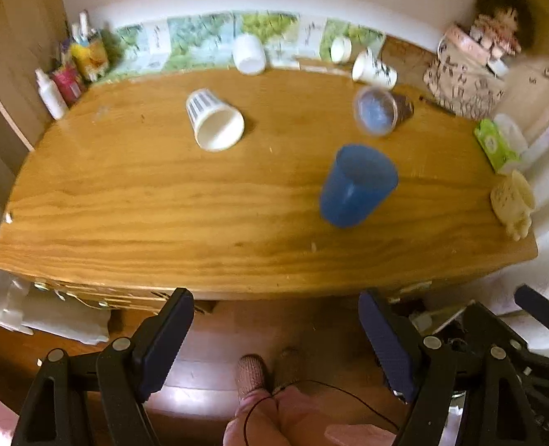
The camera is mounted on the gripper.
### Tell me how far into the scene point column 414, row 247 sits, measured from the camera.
13 inches

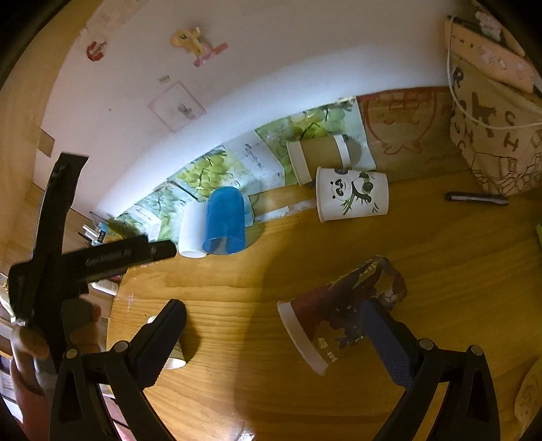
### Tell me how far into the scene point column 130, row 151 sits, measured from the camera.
12 inches

